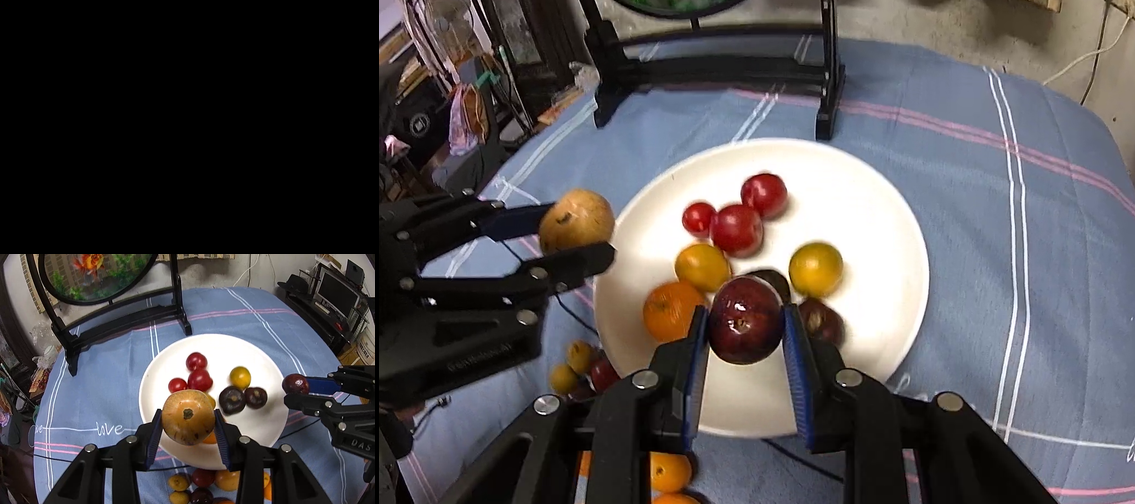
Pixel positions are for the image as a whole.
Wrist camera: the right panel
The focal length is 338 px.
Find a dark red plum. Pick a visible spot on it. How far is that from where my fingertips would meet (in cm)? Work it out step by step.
Where the fingertips would meet: pixel (750, 322), depth ~ 12.9 cm
Dark red plum: pixel (746, 327), depth ~ 10.6 cm
Ahead = object depth - fingertip depth = 10.6 - 12.9 = -2.3 cm
Right of the fingertips ~ -0.2 cm
Down from the fingertips ~ -0.5 cm
Straight-line distance = sqrt(ahead**2 + right**2 + down**2) = sqrt((-2.3)**2 + (-0.2)**2 + (-0.5)**2) = 2.4 cm
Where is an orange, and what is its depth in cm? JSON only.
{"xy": [673, 317], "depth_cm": 21.3}
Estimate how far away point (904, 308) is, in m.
0.206
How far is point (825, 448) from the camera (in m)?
0.063
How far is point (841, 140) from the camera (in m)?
0.351
